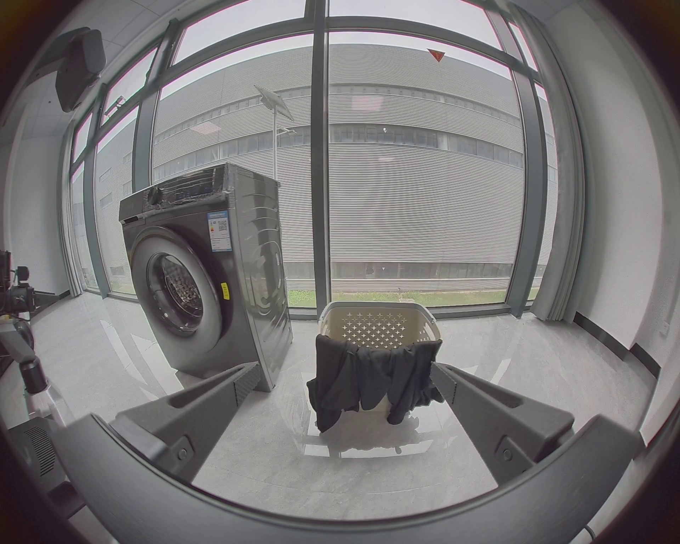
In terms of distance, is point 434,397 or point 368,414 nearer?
point 434,397

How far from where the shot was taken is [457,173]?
0.933 meters

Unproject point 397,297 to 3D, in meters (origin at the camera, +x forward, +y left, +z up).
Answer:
(1.211, -0.385, -0.174)

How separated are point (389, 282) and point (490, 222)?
32.65 inches

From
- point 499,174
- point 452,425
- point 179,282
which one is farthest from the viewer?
point 499,174

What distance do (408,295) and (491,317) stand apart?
70.0cm

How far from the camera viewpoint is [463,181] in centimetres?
94.6

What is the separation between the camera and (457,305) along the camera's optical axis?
1.217 meters

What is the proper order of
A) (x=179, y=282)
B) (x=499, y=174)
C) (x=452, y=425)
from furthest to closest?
(x=499, y=174) > (x=179, y=282) > (x=452, y=425)

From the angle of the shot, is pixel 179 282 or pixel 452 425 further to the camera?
pixel 179 282

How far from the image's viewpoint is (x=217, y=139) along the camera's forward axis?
2.948 ft

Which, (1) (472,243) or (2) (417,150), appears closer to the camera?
(2) (417,150)

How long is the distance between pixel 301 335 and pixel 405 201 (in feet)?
3.293

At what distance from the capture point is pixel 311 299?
1223mm

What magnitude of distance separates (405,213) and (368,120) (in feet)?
1.906

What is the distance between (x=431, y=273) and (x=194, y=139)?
1876mm

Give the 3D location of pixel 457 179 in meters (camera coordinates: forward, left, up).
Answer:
(0.946, -0.722, 0.572)

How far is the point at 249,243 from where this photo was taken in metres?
0.531

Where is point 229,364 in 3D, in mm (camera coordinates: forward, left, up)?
(598, 427, -358)

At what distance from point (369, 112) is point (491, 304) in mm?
1599

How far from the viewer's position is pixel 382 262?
1136mm

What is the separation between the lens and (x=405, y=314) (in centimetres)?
69.9

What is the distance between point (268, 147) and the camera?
92.4 cm
